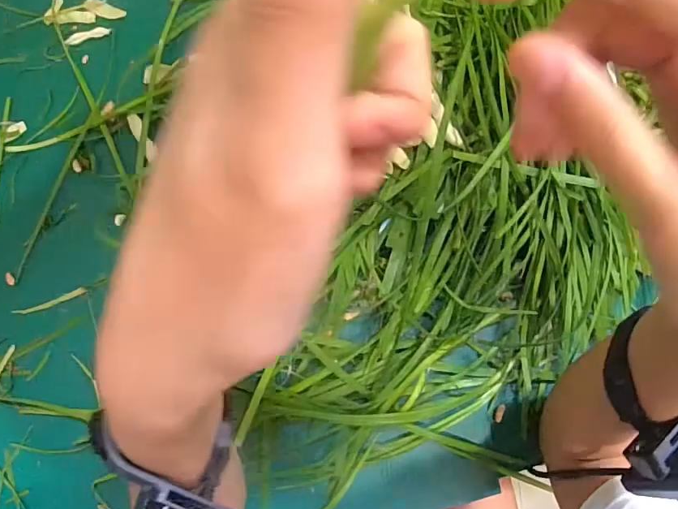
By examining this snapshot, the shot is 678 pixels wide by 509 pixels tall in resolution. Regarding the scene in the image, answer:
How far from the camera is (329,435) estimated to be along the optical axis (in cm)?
34.6

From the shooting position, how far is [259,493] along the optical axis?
0.330 m

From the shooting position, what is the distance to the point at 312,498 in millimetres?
346

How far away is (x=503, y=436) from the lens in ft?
1.141

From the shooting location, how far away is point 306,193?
81 mm

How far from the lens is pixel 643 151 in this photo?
9.6 centimetres
